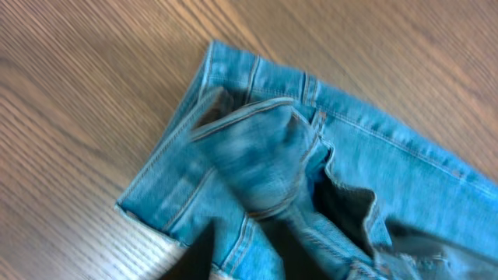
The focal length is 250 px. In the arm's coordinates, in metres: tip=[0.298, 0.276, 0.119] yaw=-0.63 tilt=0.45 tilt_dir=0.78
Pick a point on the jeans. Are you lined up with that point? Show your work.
Jeans: at (277, 151)
Spot straight below the gripper: (237, 182)
Error right in the image: about 0.030 m
Error up in the image: about 0.025 m
Image right, in the arm's axes = (cos(yaw), sin(yaw)) = (cos(-0.63), sin(-0.63)) = (0.808, -0.589)
Image up, in the arm's axes = (-sin(yaw), cos(yaw)) = (0.589, 0.808)
Move = error right * image right + error up * image up = 0.030 * (0.808, -0.589) + 0.025 * (0.589, 0.808) = (0.039, 0.003) m
Goal = tip + move = (0.298, 0.276) + (0.039, 0.003) = (0.337, 0.279) m
Distance to move = sqrt(0.039^2 + 0.003^2) = 0.039 m
Lined up (within 0.02 m)? 0.039 >= 0.02, so no
